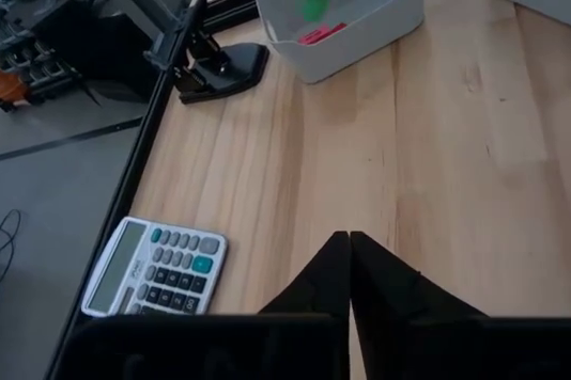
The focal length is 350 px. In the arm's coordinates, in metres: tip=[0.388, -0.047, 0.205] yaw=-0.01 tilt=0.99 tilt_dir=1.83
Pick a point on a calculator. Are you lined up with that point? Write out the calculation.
Calculator: pixel (160, 263)
Where the gripper would land if lowered vertically: (439, 352)
Gap right in the picture ≈ -0.288 m
Gap up in the picture ≈ 0.109 m
Picture right, in the arm's axes = (cos(yaw), sin(yaw)) = (cos(-0.01), sin(-0.01)) = (1.000, -0.010)
Picture up, in the arm's axes = (-sin(yaw), cos(yaw)) = (0.010, 1.000)
Move = gap right × picture right + gap up × picture up = -0.288 × (1.000, -0.010) + 0.109 × (0.010, 1.000) = (-0.287, 0.112) m
New position = tip + move = (0.388, -0.047) + (-0.287, 0.112) = (0.101, 0.065) m
Distance to move = √((-0.287)² + 0.112²) = 0.308 m
Lined up (within 0.02 m)? 0.308 ≥ 0.02, so no
